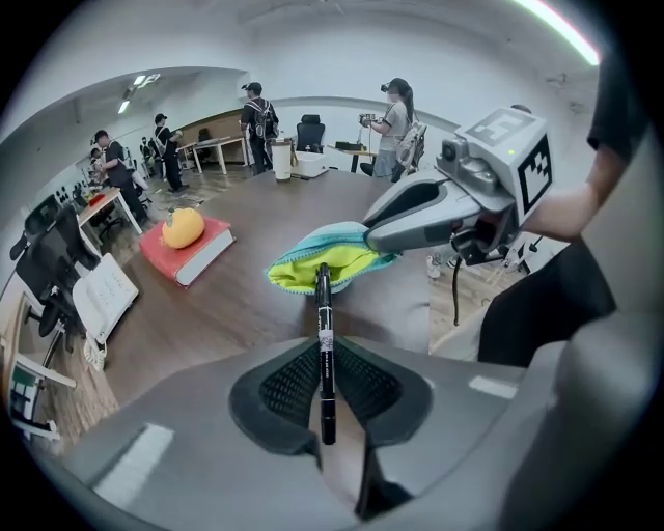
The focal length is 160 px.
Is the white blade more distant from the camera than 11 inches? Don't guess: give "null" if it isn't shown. null
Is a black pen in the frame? yes
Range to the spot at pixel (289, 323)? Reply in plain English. Somewhere near 9.6 inches.
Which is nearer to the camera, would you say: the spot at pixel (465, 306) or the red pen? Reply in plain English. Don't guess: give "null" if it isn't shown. null
